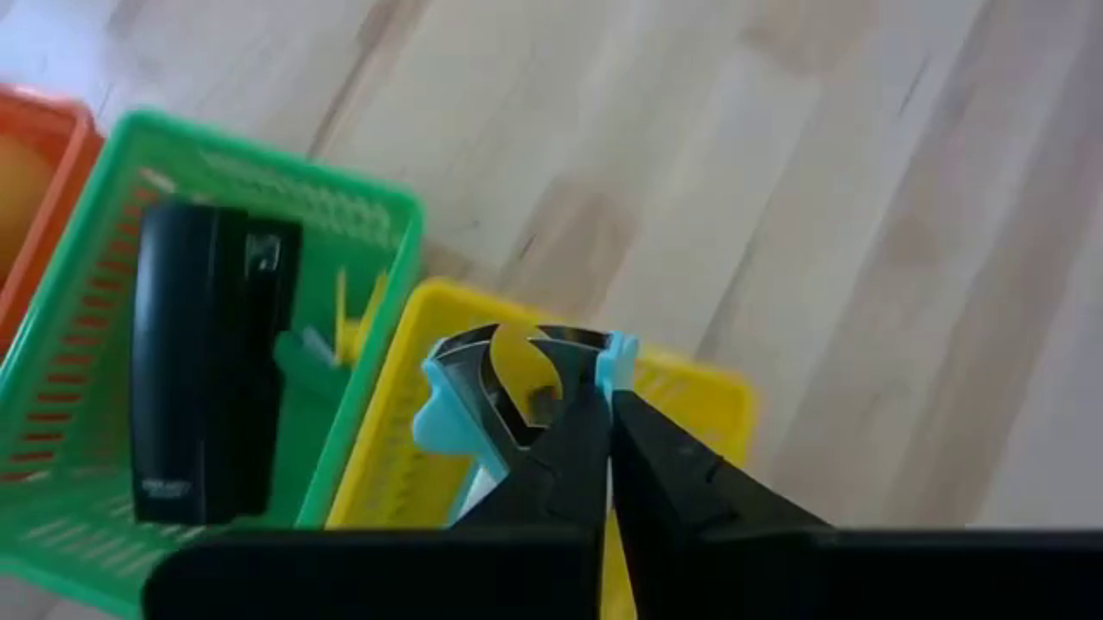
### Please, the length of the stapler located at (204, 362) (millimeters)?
about 124 mm

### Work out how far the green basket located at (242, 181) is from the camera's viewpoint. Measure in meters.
about 0.220 m

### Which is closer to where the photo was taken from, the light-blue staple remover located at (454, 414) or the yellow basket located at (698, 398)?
the light-blue staple remover

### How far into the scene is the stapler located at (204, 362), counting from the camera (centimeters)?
about 21.4 cm

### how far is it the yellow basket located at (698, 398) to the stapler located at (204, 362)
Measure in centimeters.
about 18.9 cm

